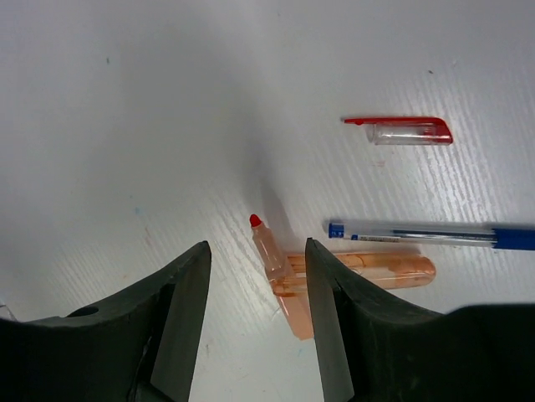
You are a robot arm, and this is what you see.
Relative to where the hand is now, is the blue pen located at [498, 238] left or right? right
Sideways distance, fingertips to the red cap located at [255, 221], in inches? left 0.1
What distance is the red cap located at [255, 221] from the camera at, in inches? 7.3
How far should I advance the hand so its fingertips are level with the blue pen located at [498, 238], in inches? 0.4
